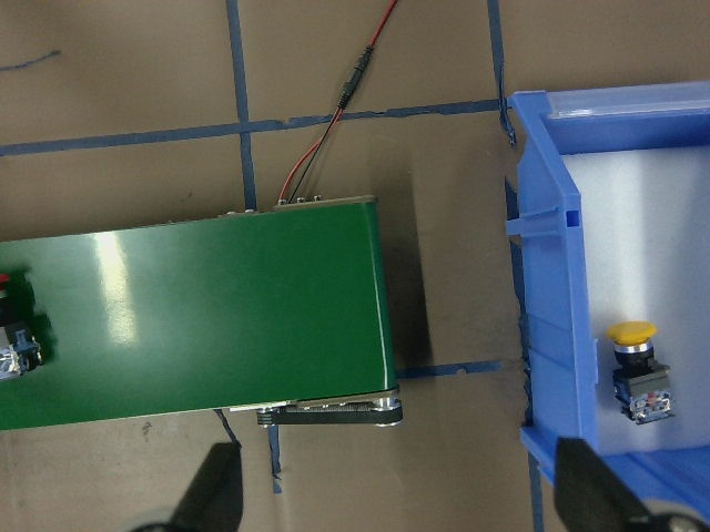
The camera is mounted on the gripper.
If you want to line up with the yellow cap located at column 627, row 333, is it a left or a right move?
Right

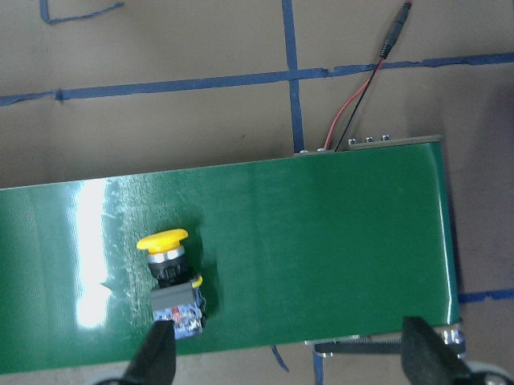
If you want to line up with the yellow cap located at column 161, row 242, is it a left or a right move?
Left

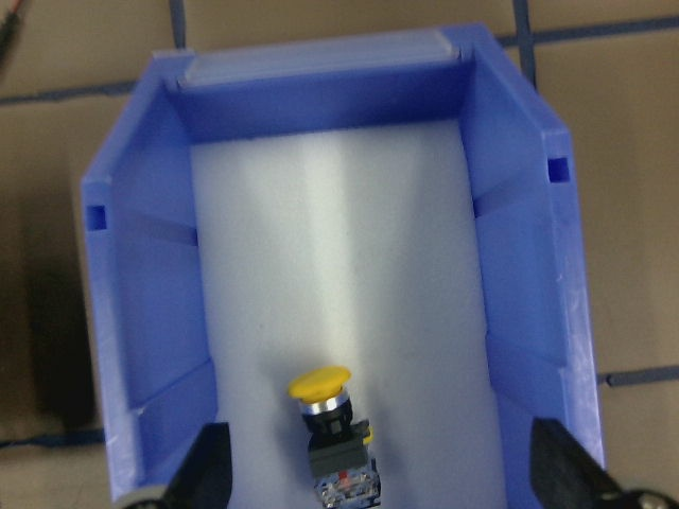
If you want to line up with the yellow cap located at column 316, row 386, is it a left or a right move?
Left

